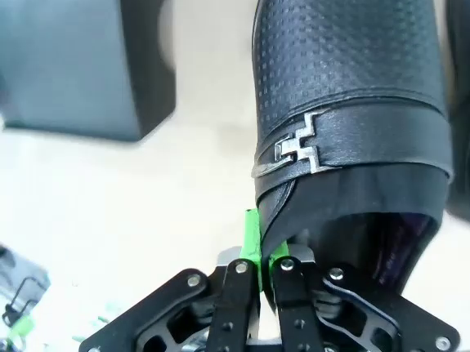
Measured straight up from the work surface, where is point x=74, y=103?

approximately 2.5 inches

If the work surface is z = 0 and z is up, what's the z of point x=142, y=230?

approximately 0.0 inches

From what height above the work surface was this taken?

approximately 10.1 inches

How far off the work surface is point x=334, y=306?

approximately 7.2 inches

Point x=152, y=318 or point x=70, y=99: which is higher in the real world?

point x=152, y=318

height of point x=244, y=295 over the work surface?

approximately 7.5 inches

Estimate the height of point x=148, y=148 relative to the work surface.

approximately 0.0 inches

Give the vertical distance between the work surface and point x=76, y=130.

approximately 2.3 inches

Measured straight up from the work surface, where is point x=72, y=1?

approximately 3.4 inches

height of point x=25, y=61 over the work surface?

approximately 2.9 inches

